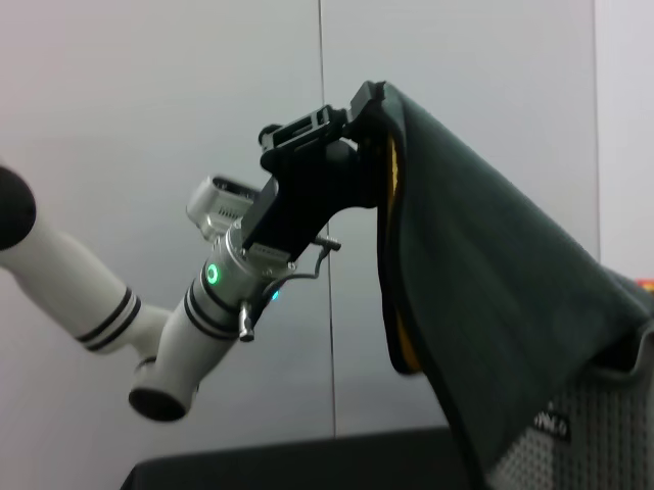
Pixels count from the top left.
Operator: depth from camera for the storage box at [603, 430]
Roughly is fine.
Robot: 46 cm
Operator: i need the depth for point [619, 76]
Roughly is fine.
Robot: 84 cm
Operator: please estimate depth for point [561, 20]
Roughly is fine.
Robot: 86 cm
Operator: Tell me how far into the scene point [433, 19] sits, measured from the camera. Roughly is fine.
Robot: 82 cm
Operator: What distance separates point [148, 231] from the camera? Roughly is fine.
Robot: 78 cm
